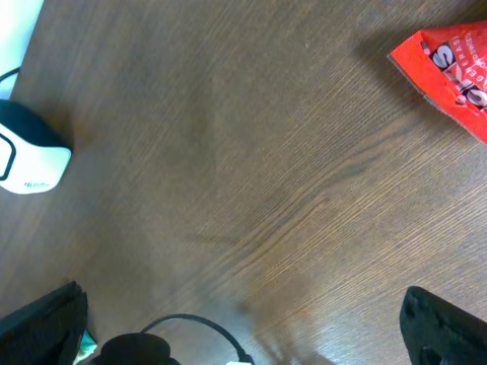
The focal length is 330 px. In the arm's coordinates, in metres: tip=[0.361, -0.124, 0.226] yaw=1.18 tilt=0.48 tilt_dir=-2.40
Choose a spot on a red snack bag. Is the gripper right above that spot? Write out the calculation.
Red snack bag: pixel (485, 67)
Going straight down, the gripper lands at: (352, 167)
Gap right in the picture: about 0.082 m
Gap up in the picture: about 0.079 m
Picture right, in the arm's axes = (cos(yaw), sin(yaw)) = (cos(1.18), sin(1.18)) = (0.381, 0.925)
Picture up, in the arm's axes = (-sin(yaw), cos(yaw)) = (-0.925, 0.381)
Move = gap right * picture right + gap up * picture up = 0.082 * (0.381, 0.925) + 0.079 * (-0.925, 0.381) = (-0.042, 0.106) m
Target = tip + move = (0.361, -0.124) + (-0.042, 0.106) = (0.319, -0.018) m
Distance to move = sqrt((-0.042)^2 + 0.106^2) = 0.114 m
Lined up (within 0.02 m)? 0.114 >= 0.02, so no
